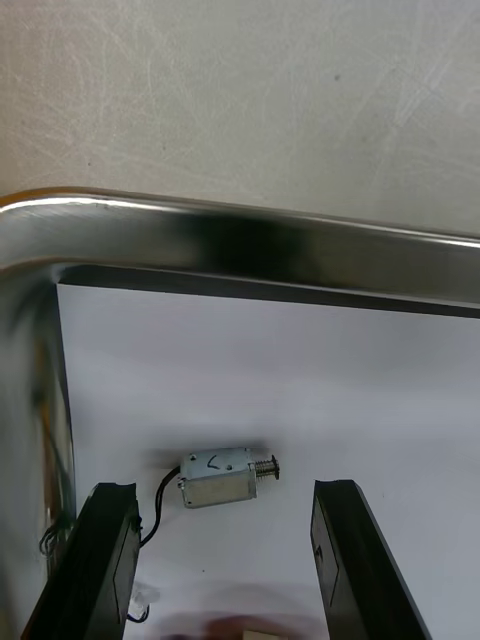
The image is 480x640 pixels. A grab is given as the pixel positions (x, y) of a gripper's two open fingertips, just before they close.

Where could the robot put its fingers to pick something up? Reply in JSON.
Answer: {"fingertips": [[214, 418], [220, 521]]}

